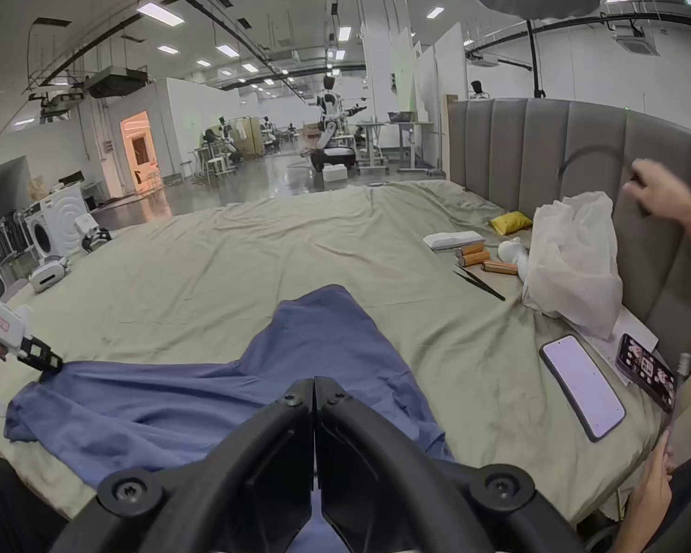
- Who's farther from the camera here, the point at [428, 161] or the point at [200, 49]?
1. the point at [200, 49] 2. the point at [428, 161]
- 1.
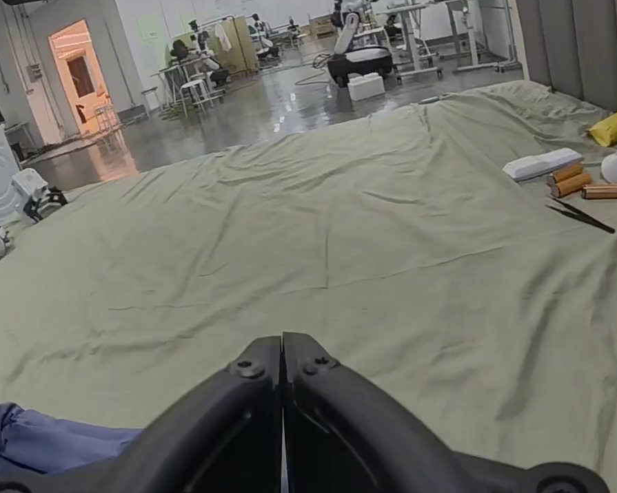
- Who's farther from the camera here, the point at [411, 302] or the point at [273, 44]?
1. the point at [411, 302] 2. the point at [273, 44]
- 2.
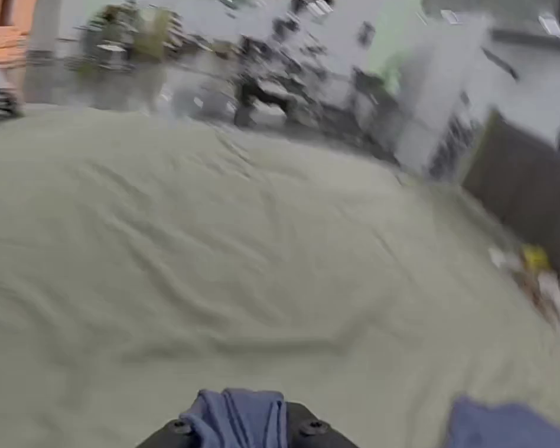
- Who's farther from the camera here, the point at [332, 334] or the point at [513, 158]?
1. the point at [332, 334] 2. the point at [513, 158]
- 2.
